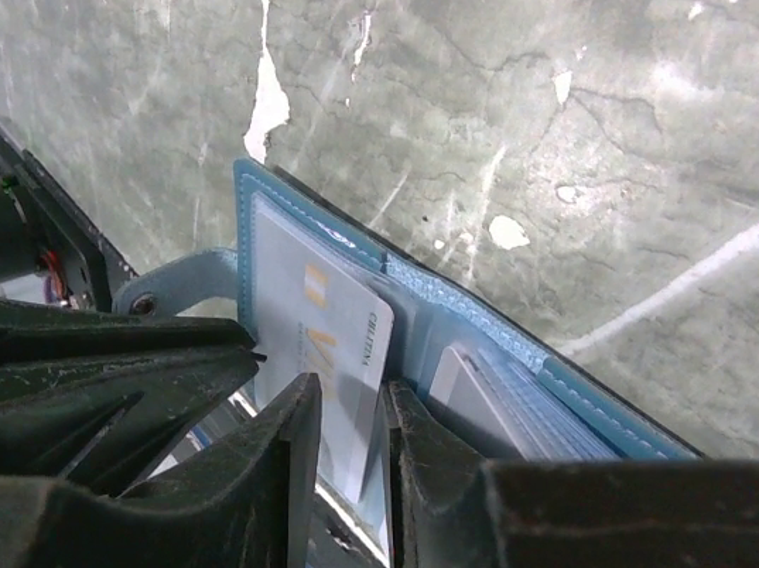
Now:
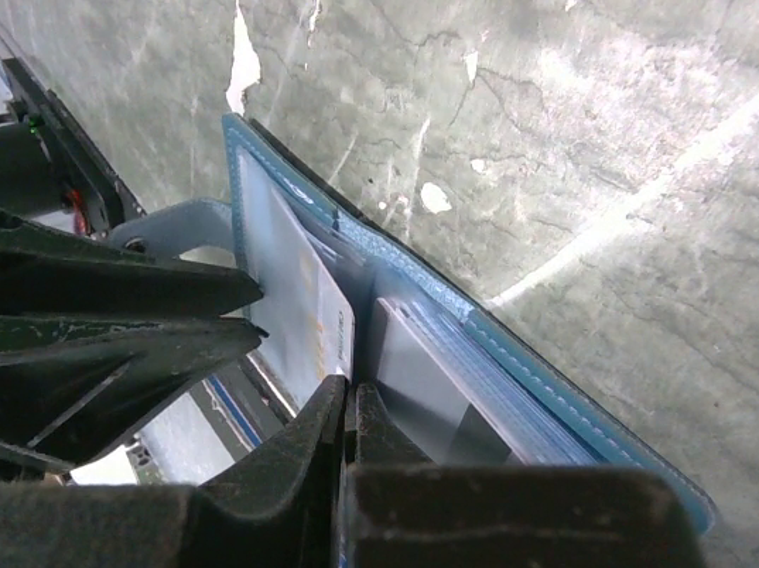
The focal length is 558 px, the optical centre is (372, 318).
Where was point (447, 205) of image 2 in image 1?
[524, 239]
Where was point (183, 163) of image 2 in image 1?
[184, 215]
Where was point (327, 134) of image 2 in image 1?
[370, 173]
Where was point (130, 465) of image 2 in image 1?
hidden
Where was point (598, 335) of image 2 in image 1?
[721, 371]
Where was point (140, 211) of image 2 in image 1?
[128, 269]
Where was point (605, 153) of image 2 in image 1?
[737, 169]
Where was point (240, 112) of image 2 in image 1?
[260, 156]
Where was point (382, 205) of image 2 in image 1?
[438, 244]
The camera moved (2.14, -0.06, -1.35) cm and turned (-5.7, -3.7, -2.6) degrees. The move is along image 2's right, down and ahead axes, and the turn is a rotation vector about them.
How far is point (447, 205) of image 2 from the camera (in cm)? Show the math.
Same point in image 1: (524, 239)
Lens distortion: small
Without the rotation = (524, 239) rotated by (5.7, 3.7, 2.6) degrees = (572, 187)
Shift in x = 572 - 447 = 125 px
Pixels from centre = 572 - 372 = 200 px
Depth = (focal length × move right - pixels from centre × move ahead) / shift = (558 × 2.14 - 200 × (-1.35)) / 125 = (1194.12 - (-270)) / 125 = 1464.12 / 125 = 11.7 cm
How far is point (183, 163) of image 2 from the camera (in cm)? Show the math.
Same point in image 1: (184, 215)
Lens distortion: small
Without the rotation = (184, 215) rotated by (5.7, 3.7, 2.6) degrees = (225, 151)
Shift in x = 225 - 183 = 42 px
Pixels from centre = 225 - 372 = -147 px
Depth = (focal length × move right - pixels from centre × move ahead) / shift = (558 × 2.14 - (-147) × (-1.35)) / 42 = (1194.12 - 198.45) / 42 = 995.67 / 42 = 23.7 cm
